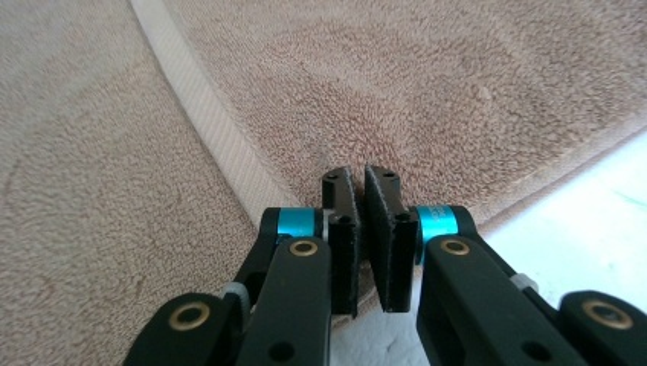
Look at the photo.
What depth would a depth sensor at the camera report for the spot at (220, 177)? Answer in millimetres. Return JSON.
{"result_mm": 133}
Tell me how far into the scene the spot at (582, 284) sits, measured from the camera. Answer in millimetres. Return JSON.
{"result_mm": 105}
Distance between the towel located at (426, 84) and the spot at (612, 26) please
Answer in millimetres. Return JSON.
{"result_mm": 85}
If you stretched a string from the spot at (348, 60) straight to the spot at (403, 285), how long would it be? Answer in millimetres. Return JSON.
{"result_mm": 119}
